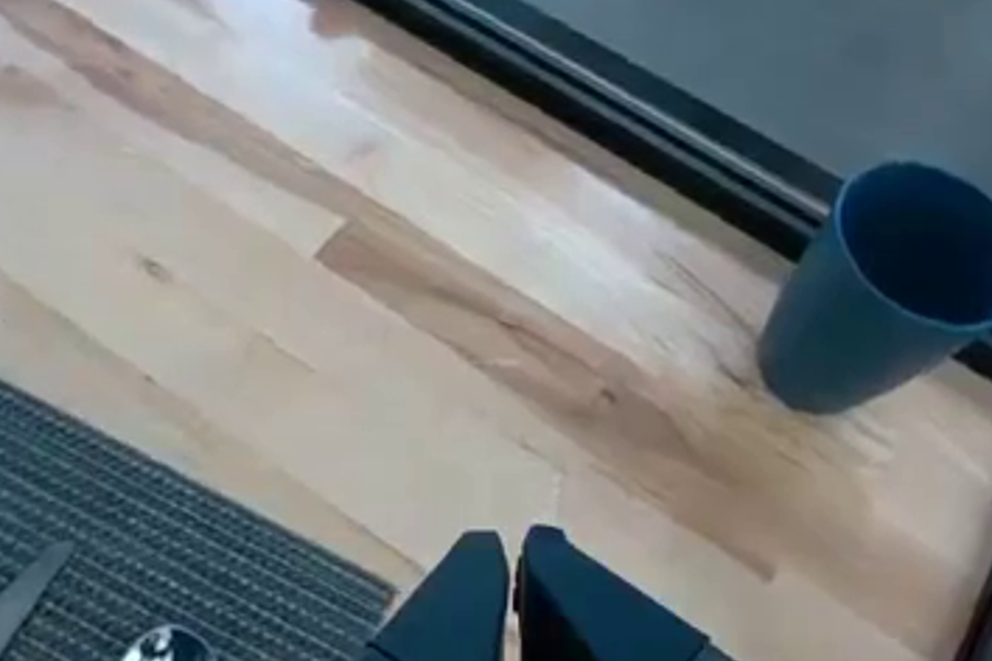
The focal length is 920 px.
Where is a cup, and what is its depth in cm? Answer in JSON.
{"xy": [951, 275], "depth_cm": 38.4}
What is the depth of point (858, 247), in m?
0.401
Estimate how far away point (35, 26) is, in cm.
47.8
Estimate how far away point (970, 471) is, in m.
0.431
